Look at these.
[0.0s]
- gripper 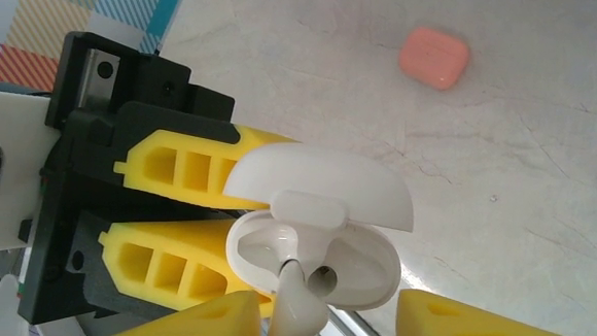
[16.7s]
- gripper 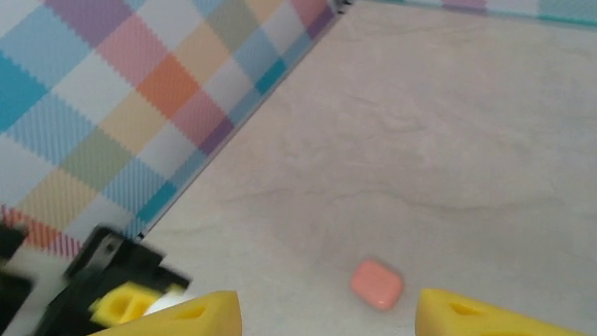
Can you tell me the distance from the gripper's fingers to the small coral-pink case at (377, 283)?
0.393 m.

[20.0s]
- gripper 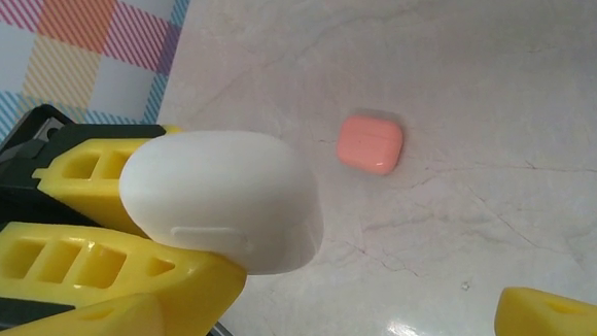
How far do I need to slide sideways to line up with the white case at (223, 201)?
0.022 m to the left.

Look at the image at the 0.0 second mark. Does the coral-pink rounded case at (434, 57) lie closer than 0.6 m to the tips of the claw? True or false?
True.

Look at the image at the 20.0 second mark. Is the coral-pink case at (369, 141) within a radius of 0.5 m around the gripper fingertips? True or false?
True.

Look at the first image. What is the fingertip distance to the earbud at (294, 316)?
0.008 m.

